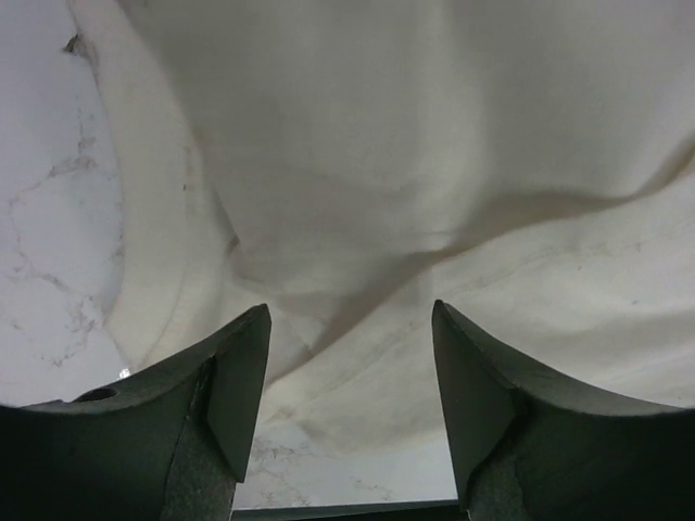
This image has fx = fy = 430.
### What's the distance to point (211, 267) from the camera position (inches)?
6 in

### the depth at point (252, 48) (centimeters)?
12 cm

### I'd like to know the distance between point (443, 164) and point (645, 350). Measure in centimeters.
14 cm

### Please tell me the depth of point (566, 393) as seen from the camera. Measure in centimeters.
7 cm

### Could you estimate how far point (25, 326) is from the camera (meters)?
0.17 m

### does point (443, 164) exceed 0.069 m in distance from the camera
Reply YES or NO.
YES

